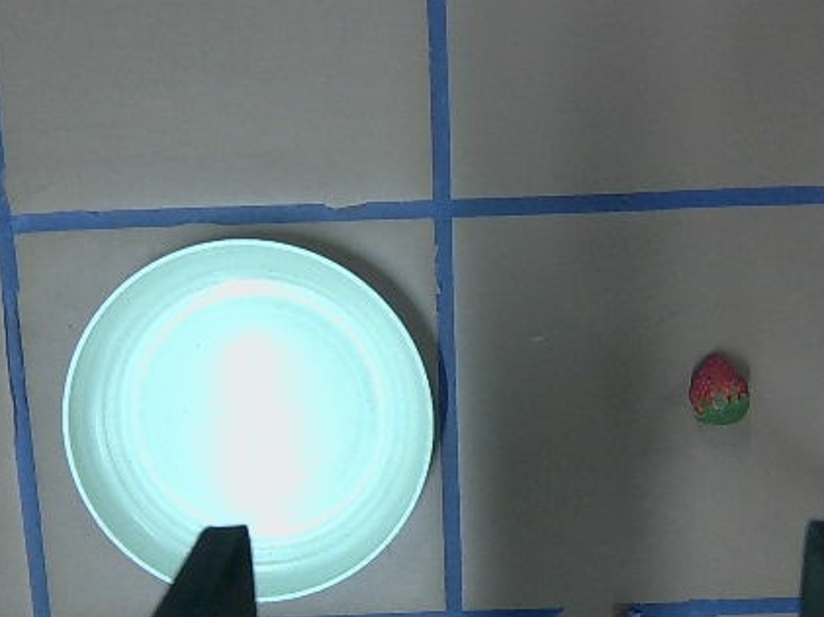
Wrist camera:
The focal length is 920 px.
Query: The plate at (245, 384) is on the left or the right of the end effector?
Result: left
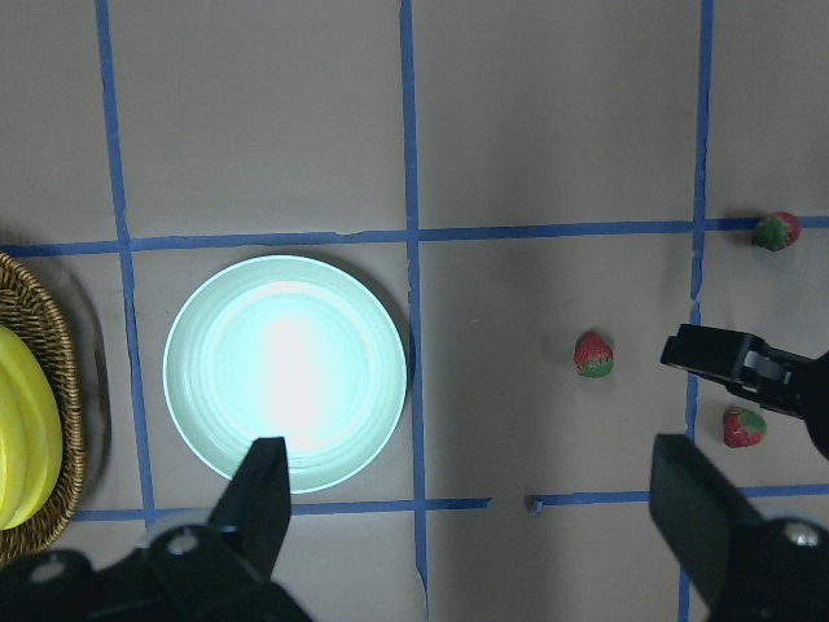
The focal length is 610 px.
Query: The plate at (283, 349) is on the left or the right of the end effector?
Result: left
